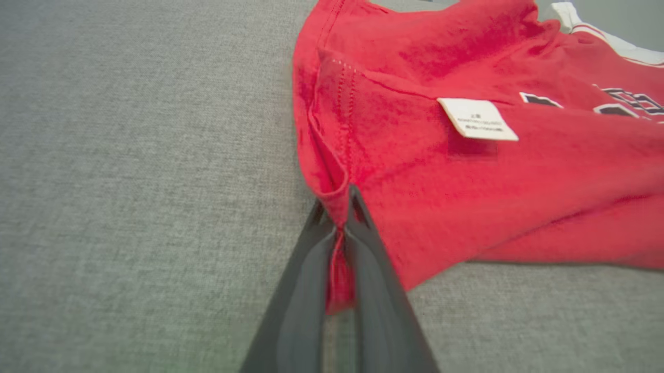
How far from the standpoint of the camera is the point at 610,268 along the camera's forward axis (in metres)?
0.099

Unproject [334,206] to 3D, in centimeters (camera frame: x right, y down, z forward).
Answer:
(0.1, 1.1, 8.6)

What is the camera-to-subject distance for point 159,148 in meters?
0.107

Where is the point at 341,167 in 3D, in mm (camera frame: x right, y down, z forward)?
(4, -3, 100)

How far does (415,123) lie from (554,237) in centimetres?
7.5

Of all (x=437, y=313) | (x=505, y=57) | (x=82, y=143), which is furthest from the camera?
(x=505, y=57)

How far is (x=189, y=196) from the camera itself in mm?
97

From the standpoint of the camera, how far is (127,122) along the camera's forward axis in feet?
0.373

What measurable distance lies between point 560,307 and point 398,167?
8.0cm

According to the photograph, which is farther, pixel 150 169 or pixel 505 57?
pixel 505 57

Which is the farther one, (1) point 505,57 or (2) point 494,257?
(1) point 505,57

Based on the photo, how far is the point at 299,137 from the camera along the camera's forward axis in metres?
0.112

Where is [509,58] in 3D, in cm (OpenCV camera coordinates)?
(12.2, -8.1, 17.1)

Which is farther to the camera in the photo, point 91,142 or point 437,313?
point 91,142

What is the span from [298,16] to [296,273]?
196 mm

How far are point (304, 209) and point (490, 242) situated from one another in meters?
0.073

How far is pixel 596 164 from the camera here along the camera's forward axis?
0.123 metres

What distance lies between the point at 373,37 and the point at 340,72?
0.053m

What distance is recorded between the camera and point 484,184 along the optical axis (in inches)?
4.40

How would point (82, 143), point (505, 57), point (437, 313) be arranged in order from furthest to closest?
point (505, 57) → point (82, 143) → point (437, 313)

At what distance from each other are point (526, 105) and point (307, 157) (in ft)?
0.409

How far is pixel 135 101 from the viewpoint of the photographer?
122mm

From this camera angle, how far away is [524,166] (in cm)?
11.9
